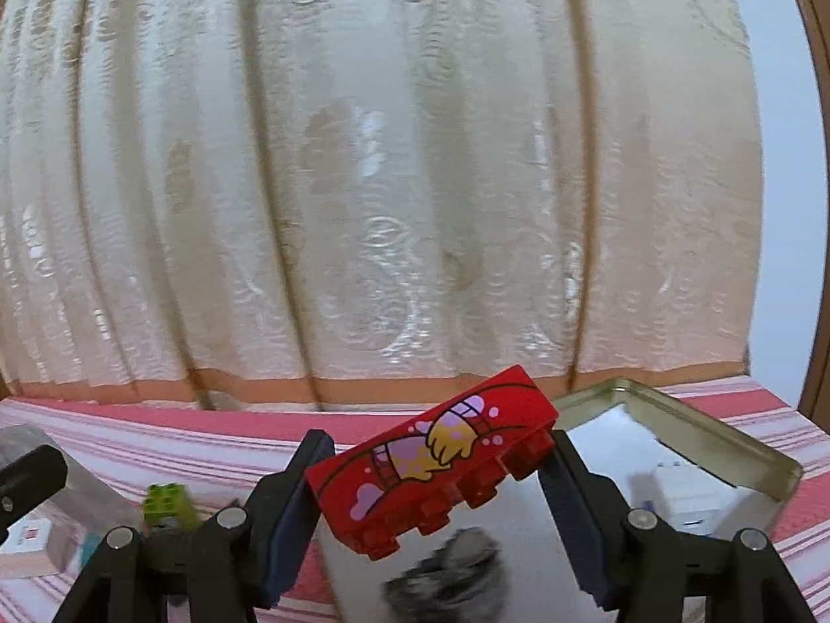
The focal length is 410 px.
Trimming a strip off just one side edge, which side, left or right, would you crop to cut out the grey stone but keep the green brick at 167,501?
Right
If a ripple spread out evenly in all directions from the camera, which object would it pass second, the red toy brick at 429,471 or the green brick at 167,501?
The green brick
If this image were a map with north pointing down, which of the grey stone or the red toy brick at 429,471 would lie further north?
The grey stone
To help someone find the green brick at 167,501, should I tell them to look right of the grey stone in the image?
No
Flicking between left and right images of a stereo camera here, which would appear to jump less: the grey stone or the red toy brick at 429,471?
The grey stone
